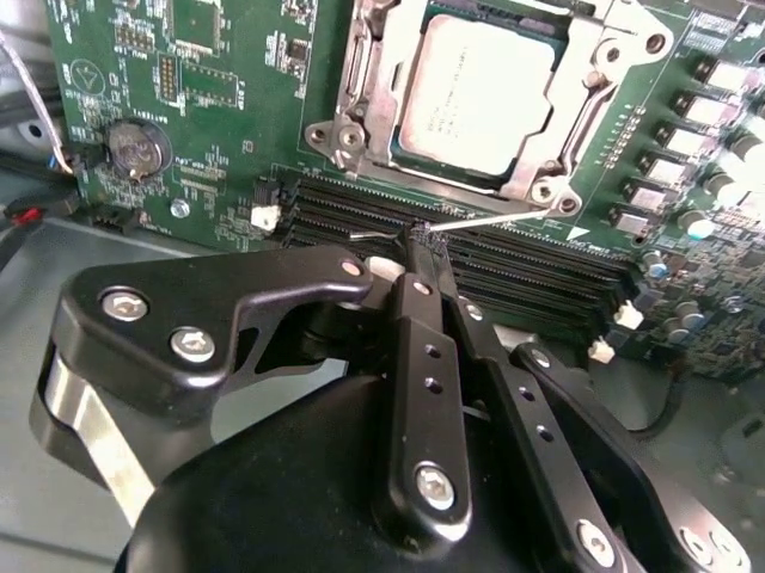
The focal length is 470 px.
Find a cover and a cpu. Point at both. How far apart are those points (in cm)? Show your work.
Cover: at (574, 114), depth ≈ 14.7 cm
Cpu: at (478, 90), depth ≈ 14.5 cm
Offset in the image plane ≈ 3.1 cm
Depth offset = 14.7 - 14.5 = 0.2 cm
Straight-line distance = √(offset in the image plane² + depth offset²) = √(3.1² + 0.2²) = 3.1 cm
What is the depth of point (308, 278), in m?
0.10
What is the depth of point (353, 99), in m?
0.15
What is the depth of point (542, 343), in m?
0.21
